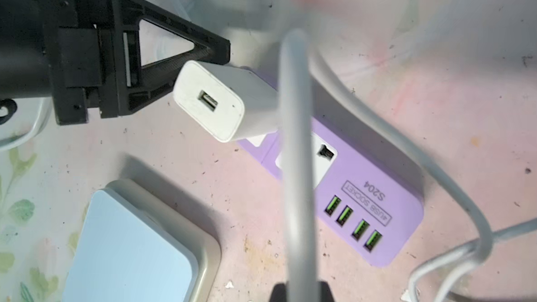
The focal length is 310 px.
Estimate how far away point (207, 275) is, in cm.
24.9
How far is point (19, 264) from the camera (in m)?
0.370
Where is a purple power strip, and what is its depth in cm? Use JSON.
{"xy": [382, 202], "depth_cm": 18.9}
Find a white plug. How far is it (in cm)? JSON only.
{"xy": [222, 95], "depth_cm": 16.0}
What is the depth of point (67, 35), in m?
0.147
